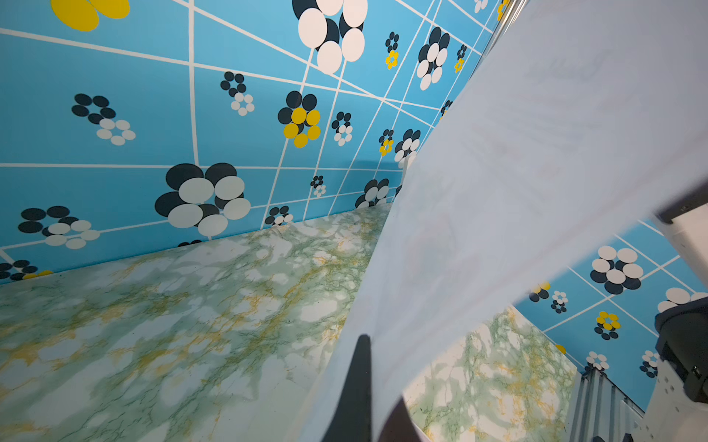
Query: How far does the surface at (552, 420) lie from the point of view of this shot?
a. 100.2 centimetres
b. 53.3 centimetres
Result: b.
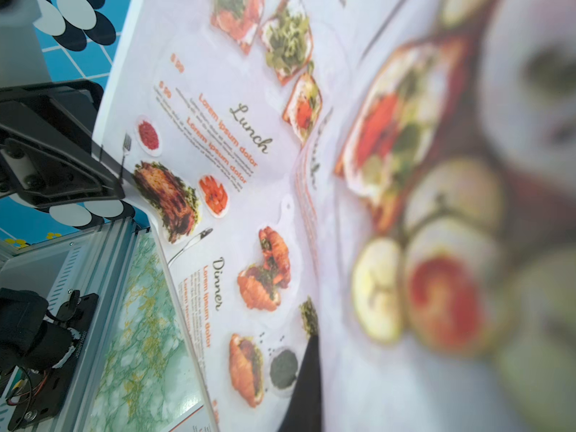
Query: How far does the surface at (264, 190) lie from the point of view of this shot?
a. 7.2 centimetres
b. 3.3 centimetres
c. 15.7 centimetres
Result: c.
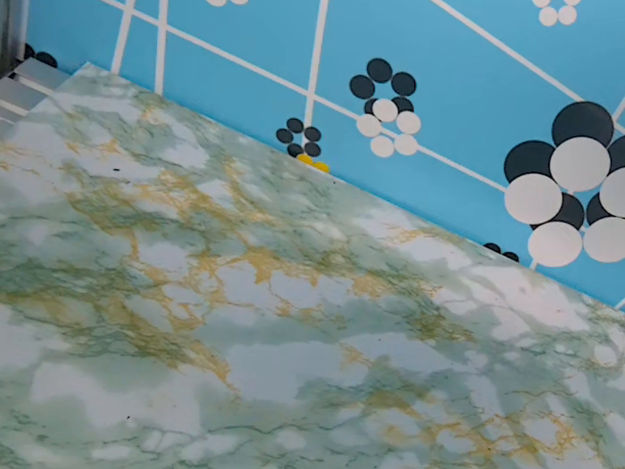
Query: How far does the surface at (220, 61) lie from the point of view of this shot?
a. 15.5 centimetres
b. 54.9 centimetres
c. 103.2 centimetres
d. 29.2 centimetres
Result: b.
